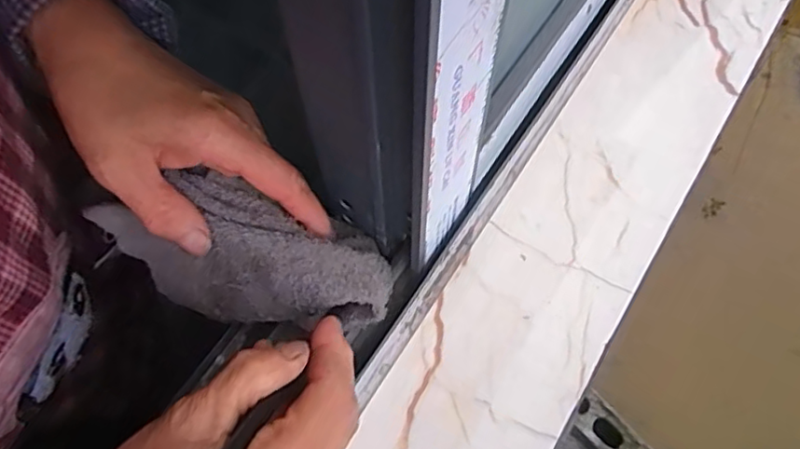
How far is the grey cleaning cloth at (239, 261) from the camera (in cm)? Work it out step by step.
Opposite edges: (102, 204), (377, 321)
Physical size: about 14.6 cm
Apparent size = sqrt((377 - 102)^2 + (321 - 204)^2) = 299 px
Focal length: about 630 px
Depth = focal length * physical size / apparent size = 630 * 14.6 / 299 = 30.8 cm
